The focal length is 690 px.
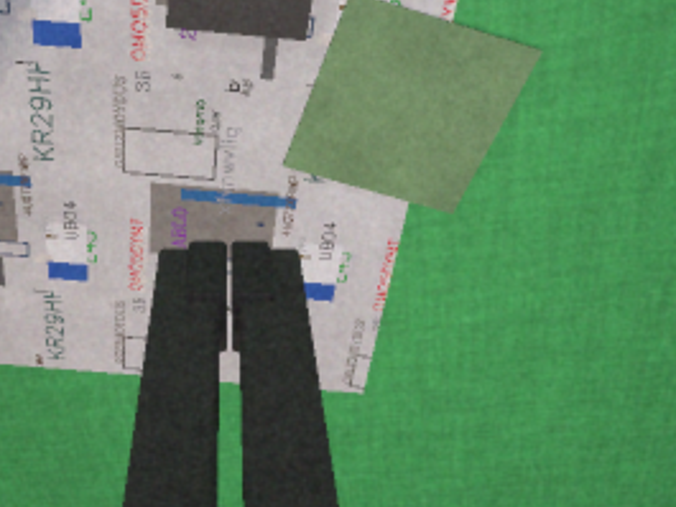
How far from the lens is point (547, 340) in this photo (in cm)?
51.2

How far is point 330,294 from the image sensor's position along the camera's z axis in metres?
0.469

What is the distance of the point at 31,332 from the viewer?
46.4 cm

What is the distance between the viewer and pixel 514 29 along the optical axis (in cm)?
37.6

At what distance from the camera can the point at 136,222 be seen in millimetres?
420

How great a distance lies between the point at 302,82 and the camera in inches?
14.87

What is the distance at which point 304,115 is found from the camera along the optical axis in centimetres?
38.7

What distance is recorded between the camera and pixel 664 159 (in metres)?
0.434
